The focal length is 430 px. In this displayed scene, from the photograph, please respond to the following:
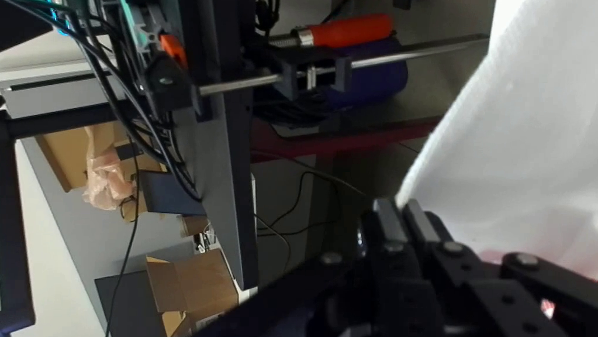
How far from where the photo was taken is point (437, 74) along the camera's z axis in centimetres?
144.2

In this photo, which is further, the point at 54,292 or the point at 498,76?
the point at 54,292

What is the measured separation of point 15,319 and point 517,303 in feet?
2.000

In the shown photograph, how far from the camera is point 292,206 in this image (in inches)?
104.00

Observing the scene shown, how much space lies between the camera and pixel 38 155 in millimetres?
1329

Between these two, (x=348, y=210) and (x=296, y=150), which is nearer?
(x=296, y=150)

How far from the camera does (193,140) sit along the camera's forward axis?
443 millimetres

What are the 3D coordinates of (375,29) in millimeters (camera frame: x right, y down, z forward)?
(67, -121, 377)

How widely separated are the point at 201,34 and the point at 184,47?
1.6 cm

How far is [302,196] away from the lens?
8.647 feet

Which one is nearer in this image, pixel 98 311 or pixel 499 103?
pixel 499 103

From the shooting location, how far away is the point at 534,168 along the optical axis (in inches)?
6.95

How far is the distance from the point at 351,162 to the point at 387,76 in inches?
27.86

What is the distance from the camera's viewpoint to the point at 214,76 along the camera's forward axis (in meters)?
0.273

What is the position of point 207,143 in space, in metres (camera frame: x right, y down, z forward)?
(-0.078, -0.022, 0.374)

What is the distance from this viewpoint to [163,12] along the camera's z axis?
32.7 cm

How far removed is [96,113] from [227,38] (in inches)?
16.74
